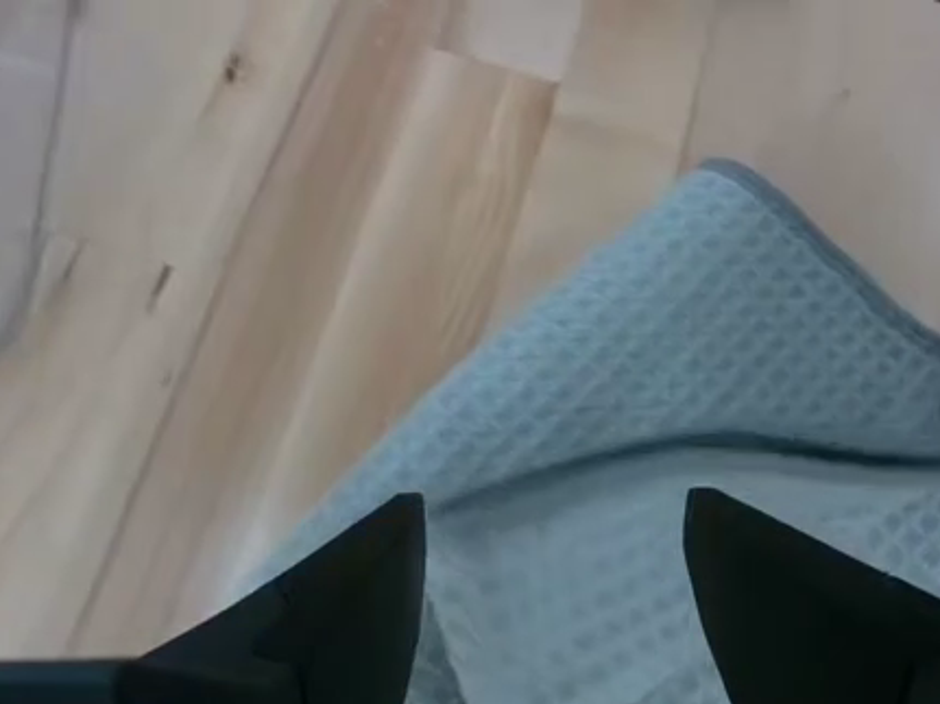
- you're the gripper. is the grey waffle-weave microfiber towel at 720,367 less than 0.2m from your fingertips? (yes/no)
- yes
